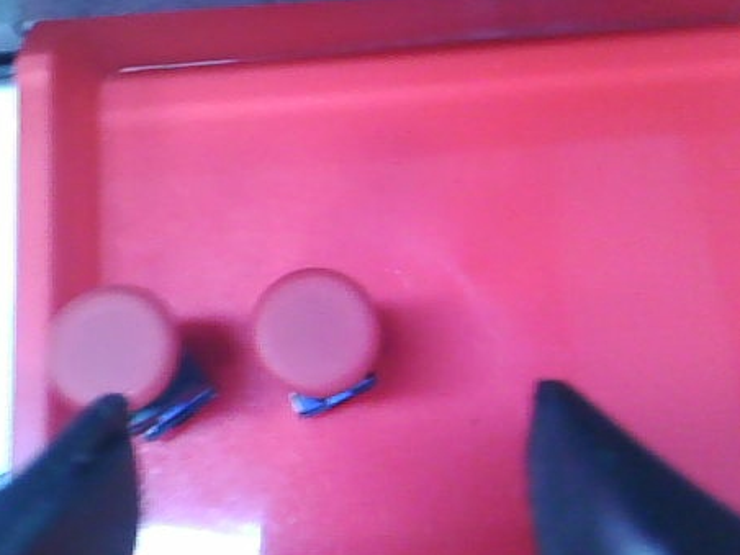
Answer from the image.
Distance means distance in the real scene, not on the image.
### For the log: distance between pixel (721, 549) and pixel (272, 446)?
9.2 in

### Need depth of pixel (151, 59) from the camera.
12.9 in

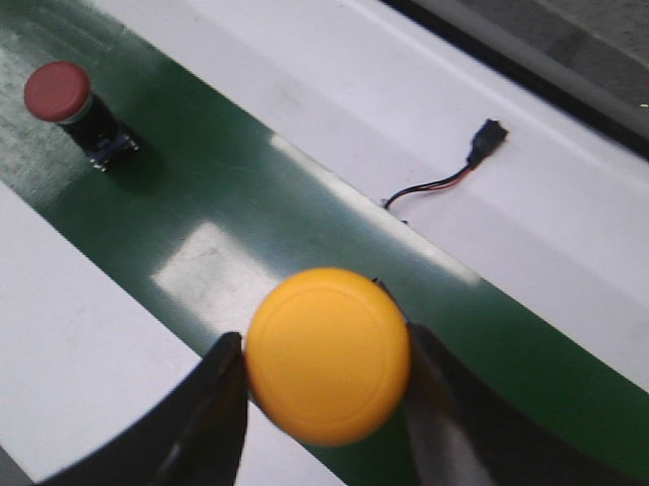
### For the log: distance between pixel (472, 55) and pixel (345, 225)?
8.6 in

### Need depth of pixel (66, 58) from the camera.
15.3 in

